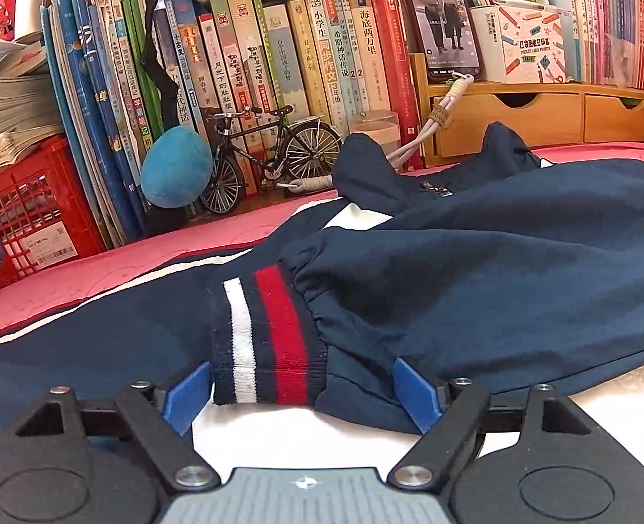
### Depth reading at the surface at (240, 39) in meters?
0.327 m

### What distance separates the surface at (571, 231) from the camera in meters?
0.195 m

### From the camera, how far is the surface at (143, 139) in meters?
0.327 m

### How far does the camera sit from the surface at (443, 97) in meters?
0.357 m

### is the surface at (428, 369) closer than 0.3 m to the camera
yep

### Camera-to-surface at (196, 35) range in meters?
0.311 m

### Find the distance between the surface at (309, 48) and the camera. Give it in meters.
0.356 m

